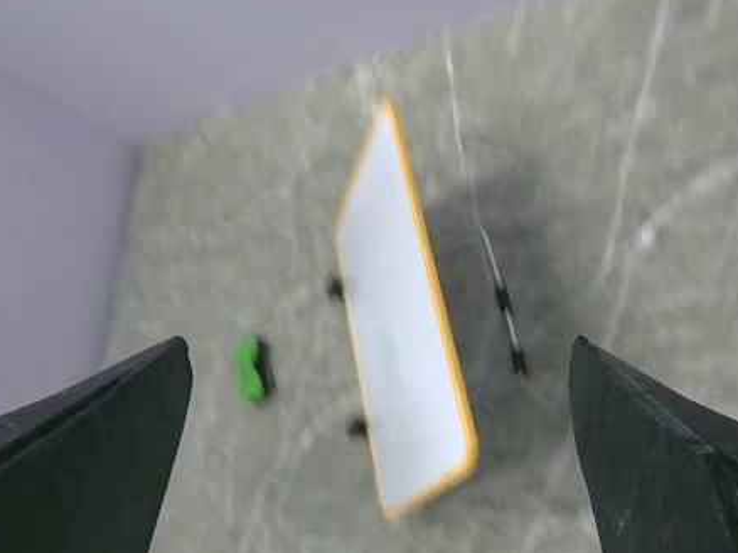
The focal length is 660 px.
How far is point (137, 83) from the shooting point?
897 mm

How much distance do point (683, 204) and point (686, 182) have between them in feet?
0.061

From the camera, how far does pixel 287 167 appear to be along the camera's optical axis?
81.9 centimetres

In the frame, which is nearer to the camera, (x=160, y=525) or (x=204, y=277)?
(x=160, y=525)

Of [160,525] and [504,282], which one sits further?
[160,525]

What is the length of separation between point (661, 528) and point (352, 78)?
752mm

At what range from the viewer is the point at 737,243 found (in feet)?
1.588

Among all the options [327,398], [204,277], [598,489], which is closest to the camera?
[598,489]

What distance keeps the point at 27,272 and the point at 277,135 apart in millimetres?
388

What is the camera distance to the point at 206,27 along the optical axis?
76.8cm

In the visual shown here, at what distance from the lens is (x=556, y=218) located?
58.1 centimetres

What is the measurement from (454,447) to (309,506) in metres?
0.285

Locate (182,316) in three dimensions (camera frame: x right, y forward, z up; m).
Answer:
(-0.238, 0.859, -0.051)

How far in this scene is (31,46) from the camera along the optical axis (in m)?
0.839

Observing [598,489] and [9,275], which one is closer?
[598,489]

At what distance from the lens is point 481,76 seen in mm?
676

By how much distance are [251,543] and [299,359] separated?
0.636 ft

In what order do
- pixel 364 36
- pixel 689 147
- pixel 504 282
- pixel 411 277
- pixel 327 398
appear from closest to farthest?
pixel 411 277
pixel 689 147
pixel 504 282
pixel 327 398
pixel 364 36

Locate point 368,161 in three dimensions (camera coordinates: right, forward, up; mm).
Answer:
(0, 583, 101)

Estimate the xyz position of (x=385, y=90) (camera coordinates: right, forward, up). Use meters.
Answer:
(0.019, 0.755, 0.212)

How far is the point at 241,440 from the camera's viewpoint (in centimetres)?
73.6

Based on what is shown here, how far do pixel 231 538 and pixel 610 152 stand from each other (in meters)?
0.542

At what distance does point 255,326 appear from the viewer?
77.4cm
